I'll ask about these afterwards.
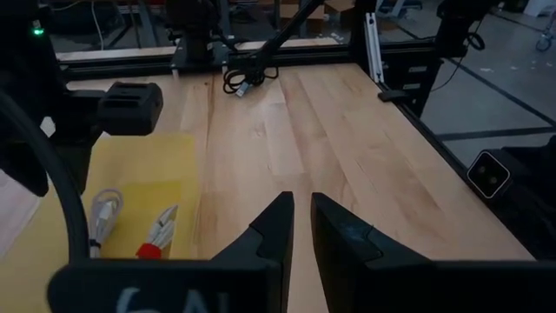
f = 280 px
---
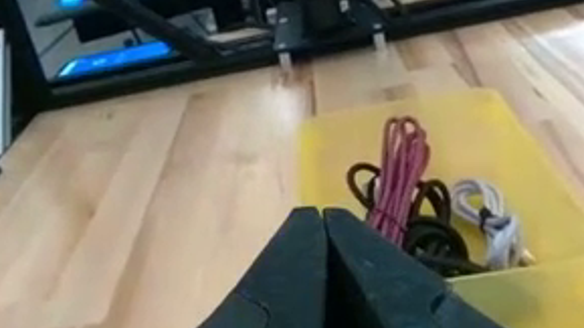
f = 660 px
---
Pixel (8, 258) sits 19.1in from the camera.
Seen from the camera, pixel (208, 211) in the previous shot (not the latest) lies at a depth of 13.0in.
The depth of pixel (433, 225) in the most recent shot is 14.1in.
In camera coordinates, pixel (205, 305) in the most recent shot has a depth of 15.4in.
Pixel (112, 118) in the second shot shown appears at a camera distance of 27.7in.
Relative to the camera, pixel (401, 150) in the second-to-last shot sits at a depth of 16.6in.
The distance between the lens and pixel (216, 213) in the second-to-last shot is 13.0in.
